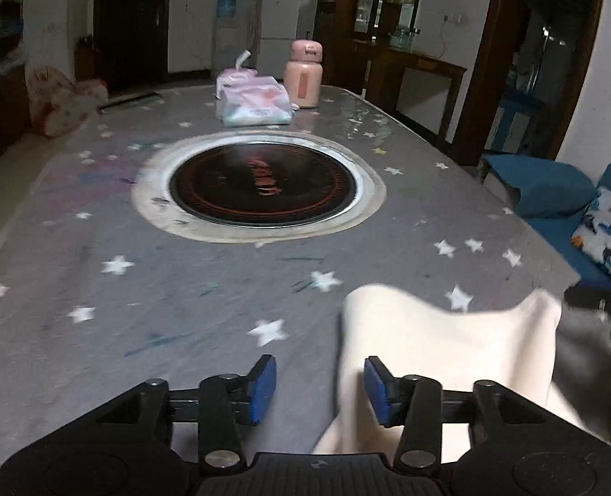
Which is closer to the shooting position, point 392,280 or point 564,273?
point 392,280

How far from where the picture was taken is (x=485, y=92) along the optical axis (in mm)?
2015

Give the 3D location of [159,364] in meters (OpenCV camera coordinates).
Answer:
(-0.097, 0.075, 0.197)

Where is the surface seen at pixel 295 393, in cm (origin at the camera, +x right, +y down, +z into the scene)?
(-0.7, 8.9, 19.3)

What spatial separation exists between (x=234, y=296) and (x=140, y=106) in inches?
26.23

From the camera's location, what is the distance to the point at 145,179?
1.287 ft

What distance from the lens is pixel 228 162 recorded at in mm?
448

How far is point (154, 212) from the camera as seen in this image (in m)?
0.335

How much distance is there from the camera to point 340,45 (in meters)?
2.325

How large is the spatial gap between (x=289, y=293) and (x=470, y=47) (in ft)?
8.396

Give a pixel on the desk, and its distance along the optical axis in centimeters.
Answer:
(183, 307), 23.8 centimeters

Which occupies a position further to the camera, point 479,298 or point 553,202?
point 553,202

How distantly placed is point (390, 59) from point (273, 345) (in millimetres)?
2178

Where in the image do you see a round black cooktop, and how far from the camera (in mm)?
[262, 186], 403 mm

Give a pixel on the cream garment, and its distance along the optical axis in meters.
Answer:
(445, 352), 0.197 meters

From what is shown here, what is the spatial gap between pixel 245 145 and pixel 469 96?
2.249 meters

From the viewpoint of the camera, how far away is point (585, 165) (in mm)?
1315

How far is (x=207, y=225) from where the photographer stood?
327 millimetres

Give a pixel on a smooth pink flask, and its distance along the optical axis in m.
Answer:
[303, 75], 0.637 m

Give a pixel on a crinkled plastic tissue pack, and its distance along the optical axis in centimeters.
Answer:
(253, 105), 54.4 centimeters

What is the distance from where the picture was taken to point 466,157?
236.4 cm

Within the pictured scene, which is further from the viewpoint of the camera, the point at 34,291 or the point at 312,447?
the point at 34,291
